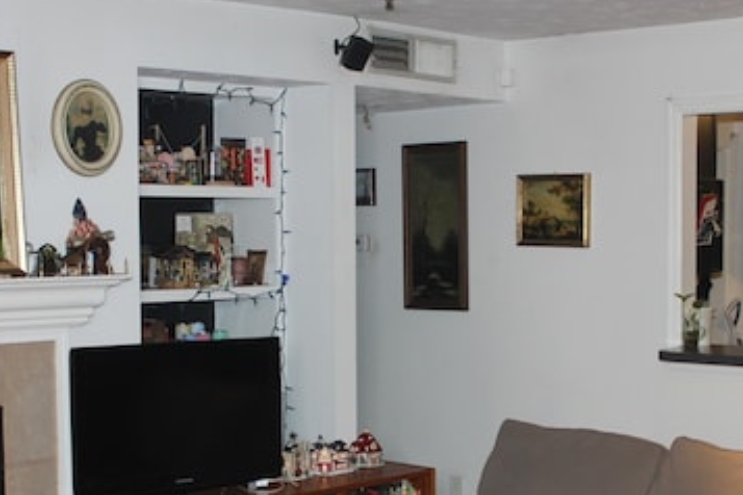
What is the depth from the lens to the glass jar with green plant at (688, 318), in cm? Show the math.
Edges: (689, 292), (695, 352)
Physical size across the view ~ 27.2 cm
Size in the image = sqrt((695 - 689)**2 + (352 - 292)**2) = 60 px
Focal length ~ 1430 px
Depth = focal length * physical size / size in the image = 1430 * 27.2 / 60 = 648.3 cm
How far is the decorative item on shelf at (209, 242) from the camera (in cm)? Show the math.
Edges: (218, 212), (218, 285)
Physical size across the view ~ 31.0 cm
Size in the image = 285 - 212 = 73 px
Depth = focal length * physical size / size in the image = 1430 * 31.0 / 73 = 607.3 cm
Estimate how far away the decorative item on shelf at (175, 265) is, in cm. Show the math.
Edges: (143, 267), (200, 267)
Physical size across the view ~ 23.1 cm
Size in the image = 200 - 143 = 57 px
Depth = focal length * physical size / size in the image = 1430 * 23.1 / 57 = 579.5 cm
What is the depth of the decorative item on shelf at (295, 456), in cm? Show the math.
Edges: (294, 432), (294, 480)
Physical size across the view ~ 19.5 cm
Size in the image = 480 - 432 = 48 px
Depth = focal length * physical size / size in the image = 1430 * 19.5 / 48 = 580.9 cm
